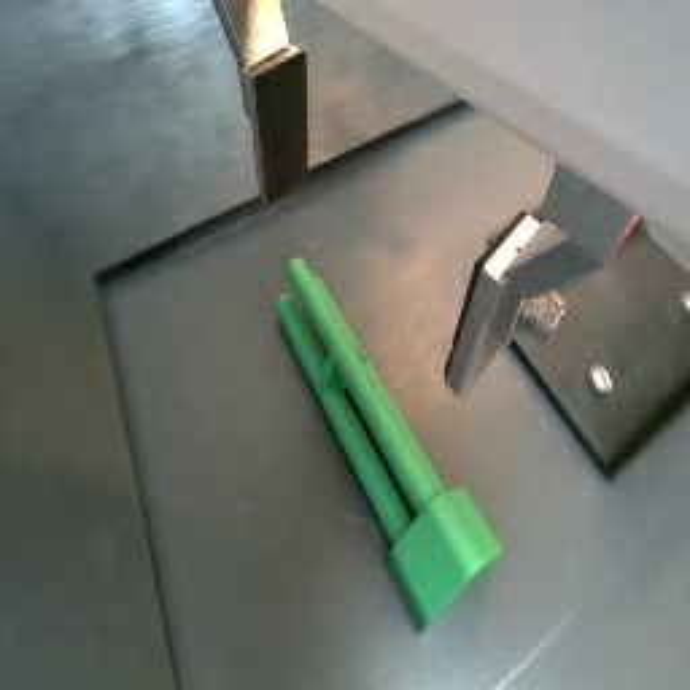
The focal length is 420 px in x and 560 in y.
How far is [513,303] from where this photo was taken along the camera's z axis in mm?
105

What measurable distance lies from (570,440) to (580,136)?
188mm

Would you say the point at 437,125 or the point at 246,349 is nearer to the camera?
the point at 246,349

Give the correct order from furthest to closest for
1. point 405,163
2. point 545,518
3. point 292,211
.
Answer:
1. point 405,163
2. point 292,211
3. point 545,518

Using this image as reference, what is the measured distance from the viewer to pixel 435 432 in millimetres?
221

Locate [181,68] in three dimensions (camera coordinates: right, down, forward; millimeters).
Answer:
(-99, -133, 266)

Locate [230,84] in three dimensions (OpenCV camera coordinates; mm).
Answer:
(-70, -130, 276)

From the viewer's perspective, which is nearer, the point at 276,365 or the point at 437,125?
the point at 276,365

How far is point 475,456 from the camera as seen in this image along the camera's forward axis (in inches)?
8.46

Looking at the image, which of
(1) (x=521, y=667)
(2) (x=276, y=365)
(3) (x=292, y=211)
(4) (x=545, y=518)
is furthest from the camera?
(3) (x=292, y=211)

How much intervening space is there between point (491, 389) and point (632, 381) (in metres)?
0.073

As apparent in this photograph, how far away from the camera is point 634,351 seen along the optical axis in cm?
23.2

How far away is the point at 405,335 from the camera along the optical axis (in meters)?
0.248

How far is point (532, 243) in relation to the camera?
100 millimetres

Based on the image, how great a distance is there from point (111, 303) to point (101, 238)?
0.030m

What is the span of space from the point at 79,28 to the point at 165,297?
12.7 cm

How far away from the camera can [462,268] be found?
0.888ft

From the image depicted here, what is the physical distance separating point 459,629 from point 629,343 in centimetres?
15.4

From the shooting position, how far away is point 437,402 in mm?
229

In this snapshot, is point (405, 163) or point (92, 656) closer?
point (92, 656)

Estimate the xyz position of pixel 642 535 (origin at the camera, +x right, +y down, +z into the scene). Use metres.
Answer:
(0.144, 0.066, 0.197)

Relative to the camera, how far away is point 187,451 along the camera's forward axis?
0.218 m

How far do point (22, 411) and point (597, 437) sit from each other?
26.9cm
